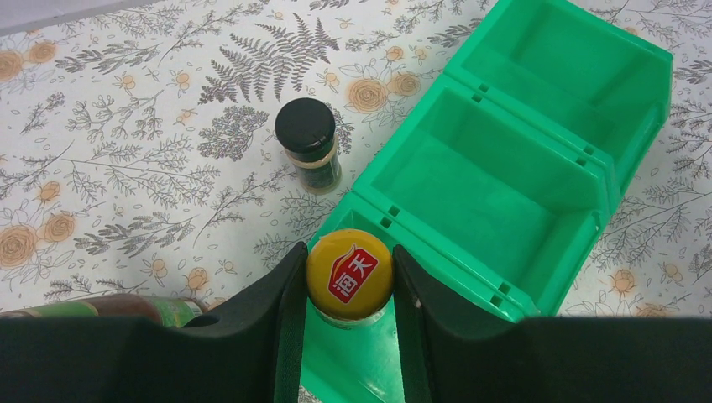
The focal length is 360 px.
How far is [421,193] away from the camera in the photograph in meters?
0.335

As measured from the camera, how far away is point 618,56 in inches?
11.88

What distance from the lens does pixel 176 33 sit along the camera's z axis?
1.281 feet

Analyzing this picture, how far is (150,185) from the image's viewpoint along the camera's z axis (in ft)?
1.124

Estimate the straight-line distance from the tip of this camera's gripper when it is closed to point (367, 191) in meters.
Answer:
0.111

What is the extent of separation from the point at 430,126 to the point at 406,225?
0.378ft

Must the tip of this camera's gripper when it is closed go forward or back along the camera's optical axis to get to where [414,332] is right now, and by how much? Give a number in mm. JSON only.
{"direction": "back", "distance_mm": 56}

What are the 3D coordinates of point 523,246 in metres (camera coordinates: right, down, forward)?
(0.148, 0.037, 0.321)

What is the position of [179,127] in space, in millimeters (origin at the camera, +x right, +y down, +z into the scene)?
(-179, -78, 359)

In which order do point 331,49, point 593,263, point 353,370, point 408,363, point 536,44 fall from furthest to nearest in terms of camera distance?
point 331,49
point 536,44
point 593,263
point 353,370
point 408,363

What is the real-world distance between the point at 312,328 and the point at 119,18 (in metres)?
0.397

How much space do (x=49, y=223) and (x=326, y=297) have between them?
1.133ft

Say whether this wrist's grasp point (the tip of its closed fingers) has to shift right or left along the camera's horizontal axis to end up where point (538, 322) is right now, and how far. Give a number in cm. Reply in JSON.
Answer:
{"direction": "right", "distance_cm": 2.2}

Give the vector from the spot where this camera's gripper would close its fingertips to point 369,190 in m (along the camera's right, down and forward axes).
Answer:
(0.010, -0.029, 0.106)

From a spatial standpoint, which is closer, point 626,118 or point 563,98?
point 626,118

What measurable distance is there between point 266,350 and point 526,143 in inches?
10.26

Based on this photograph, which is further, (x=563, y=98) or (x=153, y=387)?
(x=563, y=98)

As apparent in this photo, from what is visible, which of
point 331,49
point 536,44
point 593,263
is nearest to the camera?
point 593,263

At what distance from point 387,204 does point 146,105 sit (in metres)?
0.282

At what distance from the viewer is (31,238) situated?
330 millimetres

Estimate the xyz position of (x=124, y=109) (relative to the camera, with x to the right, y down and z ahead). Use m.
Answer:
(-0.238, -0.098, 0.365)

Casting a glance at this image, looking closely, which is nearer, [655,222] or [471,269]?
[471,269]

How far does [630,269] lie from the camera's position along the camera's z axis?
1.037 ft

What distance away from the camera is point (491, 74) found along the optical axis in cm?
36.8

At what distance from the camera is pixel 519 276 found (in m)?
0.313

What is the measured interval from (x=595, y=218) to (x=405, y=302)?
25.3 cm

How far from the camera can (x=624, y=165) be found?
0.975 feet
